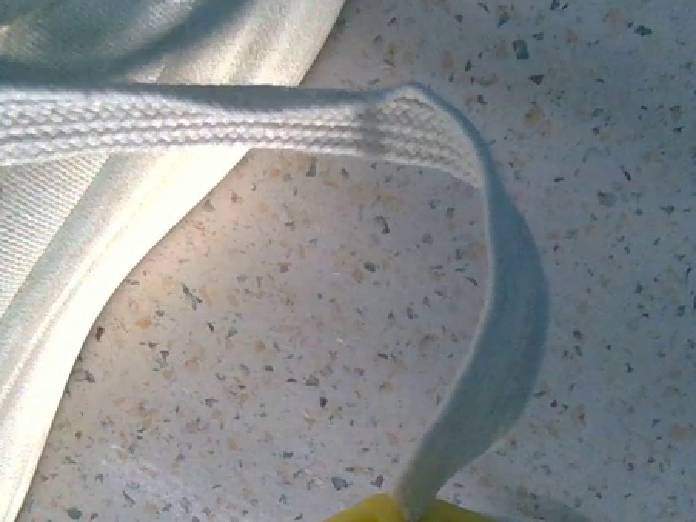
Query: So how far away from us is the spot at (x=13, y=276) in this picture? Answer in cm. Just the number.
Result: 12.0
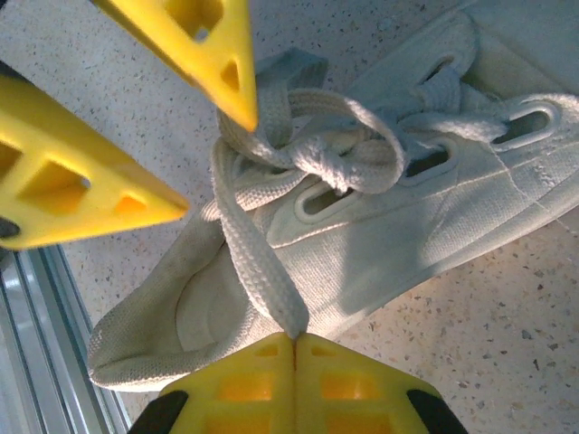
Query: So how far away from us is the spot at (x=90, y=246) in this picture? Answer in cm. Just the number.
Result: 27.3
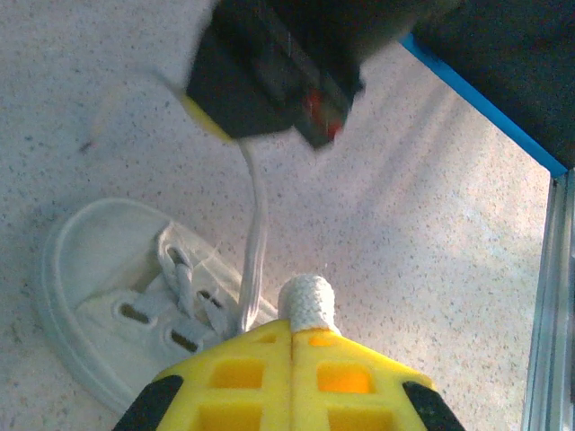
Query: So how far away from us is the spot at (x=19, y=234) in this picture? Answer in cm. Just the number.
Result: 21.6
